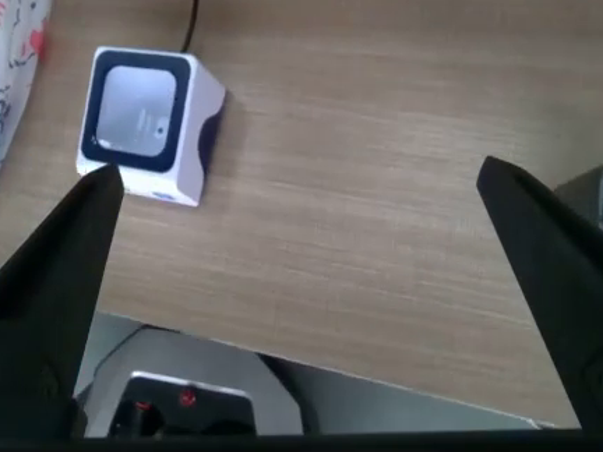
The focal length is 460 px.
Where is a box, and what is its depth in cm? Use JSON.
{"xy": [154, 110], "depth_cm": 35.3}
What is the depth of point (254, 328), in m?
0.363
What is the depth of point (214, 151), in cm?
40.1
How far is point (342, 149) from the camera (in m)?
0.374
